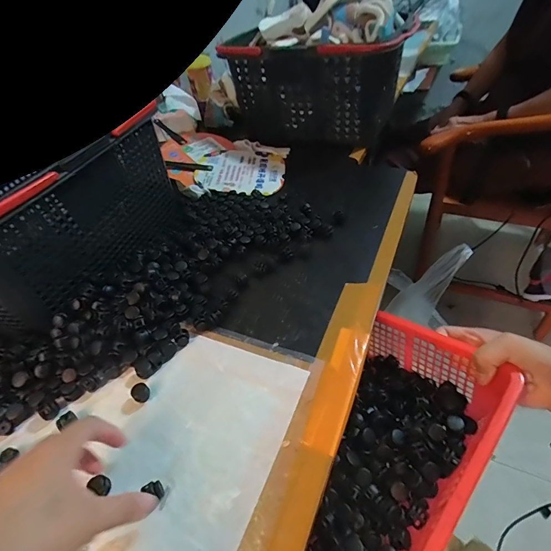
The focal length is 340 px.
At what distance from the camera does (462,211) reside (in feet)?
3.176

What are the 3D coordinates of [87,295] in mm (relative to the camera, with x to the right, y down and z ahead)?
(-210, 22, 382)

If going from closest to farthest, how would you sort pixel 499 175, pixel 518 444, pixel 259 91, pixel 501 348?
pixel 501 348, pixel 259 91, pixel 518 444, pixel 499 175

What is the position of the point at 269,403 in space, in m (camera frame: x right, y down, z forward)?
(-0.006, 0.123, 0.329)

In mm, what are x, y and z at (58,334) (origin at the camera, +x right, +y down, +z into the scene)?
(-241, 65, 378)

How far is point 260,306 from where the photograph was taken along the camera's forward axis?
41.7 cm

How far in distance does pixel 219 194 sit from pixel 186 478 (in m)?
0.435

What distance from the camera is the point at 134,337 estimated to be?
0.374 meters

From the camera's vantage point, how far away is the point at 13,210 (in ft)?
1.048

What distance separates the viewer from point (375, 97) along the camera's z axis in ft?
2.016

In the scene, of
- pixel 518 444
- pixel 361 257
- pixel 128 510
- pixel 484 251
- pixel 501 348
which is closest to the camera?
pixel 128 510

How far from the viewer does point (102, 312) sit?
0.385 m

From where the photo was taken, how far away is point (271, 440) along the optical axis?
0.305 meters

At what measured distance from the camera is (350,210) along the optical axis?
52.9cm

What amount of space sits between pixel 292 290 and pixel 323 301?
0.042 m

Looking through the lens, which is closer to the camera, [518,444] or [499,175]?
[518,444]

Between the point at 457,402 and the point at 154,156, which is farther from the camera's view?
the point at 154,156

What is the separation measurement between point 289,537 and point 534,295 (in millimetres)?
1100

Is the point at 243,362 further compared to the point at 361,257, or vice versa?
the point at 361,257

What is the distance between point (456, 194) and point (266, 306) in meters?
1.109

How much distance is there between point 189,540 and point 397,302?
924 mm

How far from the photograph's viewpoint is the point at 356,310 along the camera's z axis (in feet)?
1.301

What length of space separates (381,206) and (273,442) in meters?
0.375
